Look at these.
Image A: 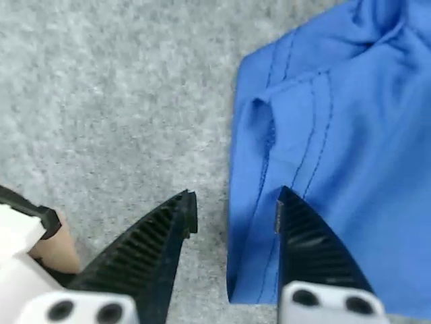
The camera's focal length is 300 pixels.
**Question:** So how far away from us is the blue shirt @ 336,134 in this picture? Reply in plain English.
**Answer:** I'd say 10.9 centimetres.

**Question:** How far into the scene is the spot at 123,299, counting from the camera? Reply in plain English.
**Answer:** Maybe 7.5 centimetres.

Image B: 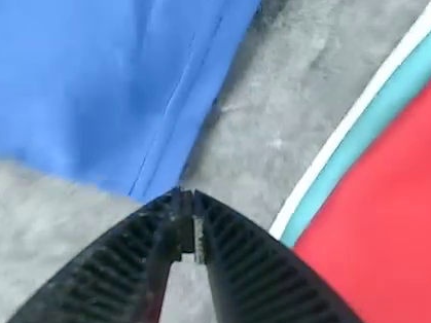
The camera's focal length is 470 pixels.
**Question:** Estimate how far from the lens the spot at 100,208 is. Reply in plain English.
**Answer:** I'd say 21.4 centimetres.

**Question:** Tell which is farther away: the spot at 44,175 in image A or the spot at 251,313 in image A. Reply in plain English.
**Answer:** The spot at 251,313 in image A is further away.

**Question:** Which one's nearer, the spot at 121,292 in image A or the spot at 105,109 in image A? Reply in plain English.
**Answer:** The spot at 121,292 in image A is nearer the lens.

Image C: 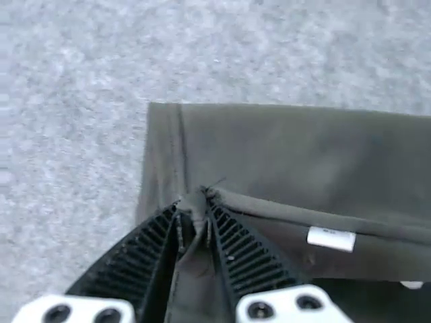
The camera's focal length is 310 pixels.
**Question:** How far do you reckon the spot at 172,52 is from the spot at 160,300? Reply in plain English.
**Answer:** Roughly 14.8 centimetres in a straight line.

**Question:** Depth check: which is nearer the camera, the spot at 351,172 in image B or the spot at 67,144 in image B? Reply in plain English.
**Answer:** The spot at 351,172 in image B, I think.

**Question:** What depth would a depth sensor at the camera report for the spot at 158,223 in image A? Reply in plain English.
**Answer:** Somewhere near 11.0 centimetres.

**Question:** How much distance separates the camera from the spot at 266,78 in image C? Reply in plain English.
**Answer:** Roughly 19.0 centimetres from the viewpoint.

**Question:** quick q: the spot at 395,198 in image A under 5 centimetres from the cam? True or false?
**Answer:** false

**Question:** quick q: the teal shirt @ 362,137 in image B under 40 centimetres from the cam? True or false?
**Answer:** true

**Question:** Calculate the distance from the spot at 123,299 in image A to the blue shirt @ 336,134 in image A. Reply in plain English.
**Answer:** Roughly 8.6 centimetres in a straight line.

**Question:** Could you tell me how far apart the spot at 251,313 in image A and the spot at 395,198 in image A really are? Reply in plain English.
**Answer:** Close to 10.3 centimetres.

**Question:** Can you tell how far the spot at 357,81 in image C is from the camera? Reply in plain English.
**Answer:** Depth: 19.0 centimetres.

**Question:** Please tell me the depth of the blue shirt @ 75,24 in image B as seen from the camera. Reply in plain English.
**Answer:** Its depth is about 18.3 centimetres.

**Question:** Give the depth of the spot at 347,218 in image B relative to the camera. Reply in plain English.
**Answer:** Around 17.4 centimetres.

